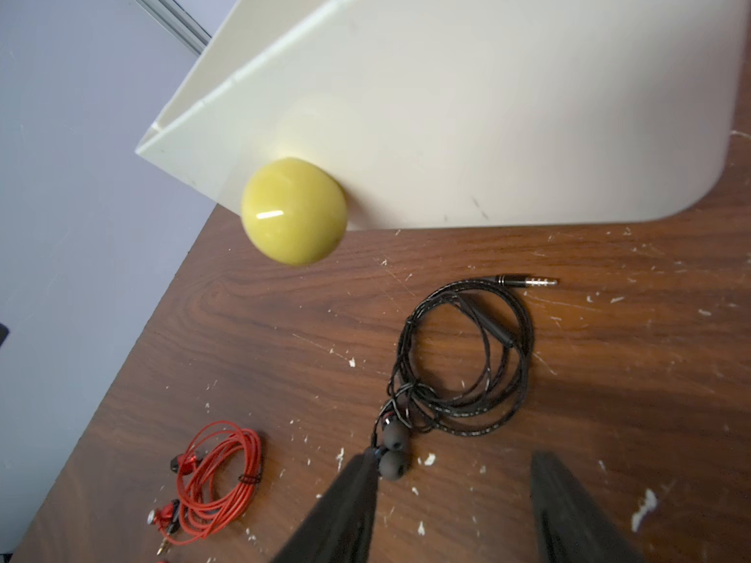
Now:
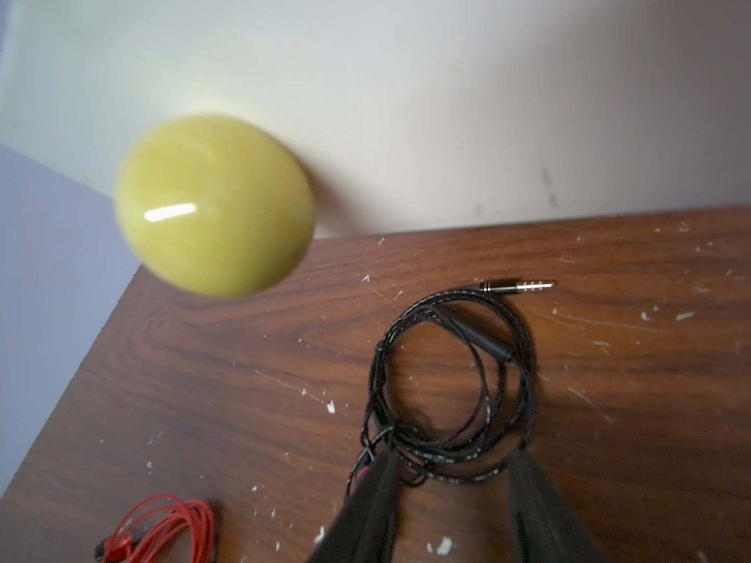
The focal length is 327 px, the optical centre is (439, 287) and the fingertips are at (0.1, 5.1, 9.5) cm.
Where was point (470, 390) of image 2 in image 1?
[466, 352]
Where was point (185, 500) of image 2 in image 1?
[240, 427]
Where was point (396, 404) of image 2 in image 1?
[417, 366]
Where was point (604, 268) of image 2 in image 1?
[565, 261]
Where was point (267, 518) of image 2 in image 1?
[301, 443]
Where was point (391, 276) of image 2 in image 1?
[404, 261]
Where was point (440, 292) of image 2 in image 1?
[460, 280]
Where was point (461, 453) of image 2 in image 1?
[465, 409]
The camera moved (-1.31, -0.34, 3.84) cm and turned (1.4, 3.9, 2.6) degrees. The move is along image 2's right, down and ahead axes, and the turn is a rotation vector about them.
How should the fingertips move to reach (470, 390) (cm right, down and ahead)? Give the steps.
In image 1: (466, 352)
Lens distortion: small
With the camera's turn undone = (466, 352) rotated by (-1.4, -3.9, -2.6) degrees = (447, 359)
Parallax in y = 359 − 390 = -31 px
Pixels from centre = 359 − 287 = 72 px
Depth = (focal length × move down − pixels from centre × move ahead) ÷ parallax = (327 × (-0.34) − 72 × 3.84) ÷ (-31) = (-111.18 − 276.48) ÷ (-31) = -387.66 ÷ (-31) = 12.5 cm
Right of the camera ≈ 1.2 cm
Down from the camera ≈ 3.7 cm
Offset = (right, down, depth) − fingertips = (1.2, 3.7, 12.5) − (0.1, 5.1, 9.5) = (1.1, -1.4, 3.0) cm
Would the fingertips close on that exact spot? no
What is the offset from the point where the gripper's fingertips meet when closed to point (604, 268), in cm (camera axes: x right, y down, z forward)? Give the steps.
In image 1: (565, 261)
Lens distortion: small
With the camera's turn undone = (565, 261) rotated by (-1.4, -3.9, -2.6) degrees = (539, 264)
Parallax in x = 539 − 604 = -65 px
Pixels from centre = 539 − 439 = 100 px
Depth = (focal length × move right − pixels from centre × move ahead) ÷ parallax = (327 × (-1.31) − 100 × 3.84) ÷ (-65) = (-428.37 − 384) ÷ (-65) = -812.37 ÷ (-65) = 12.5 cm
Right of the camera = (x − centre x) × depth ÷ focal length = (604 − 439) × 12.5 ÷ 327 = 6.3 cm
Down from the camera = (y − centre y) × depth ÷ focal length = (268 − 287) × 12.5 ÷ 327 = -0.7 cm
Offset = (right, down, depth) − fingertips = (6.3, -0.7, 12.5) − (0.1, 5.1, 9.5) = (6.2, -5.8, 3.0) cm
Would the fingertips close on that exact spot? no
